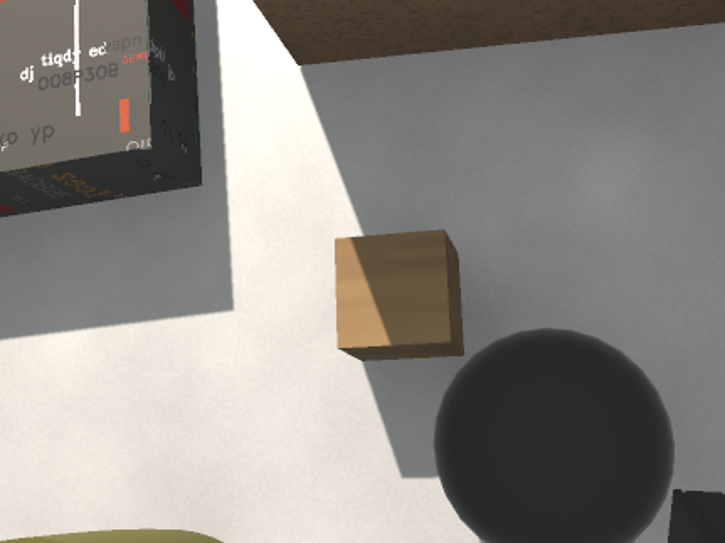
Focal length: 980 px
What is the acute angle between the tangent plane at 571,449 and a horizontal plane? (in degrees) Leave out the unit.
9

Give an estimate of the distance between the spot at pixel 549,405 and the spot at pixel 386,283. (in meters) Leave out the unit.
0.048

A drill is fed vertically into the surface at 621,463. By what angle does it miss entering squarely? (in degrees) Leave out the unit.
37

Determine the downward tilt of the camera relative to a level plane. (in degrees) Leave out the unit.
73

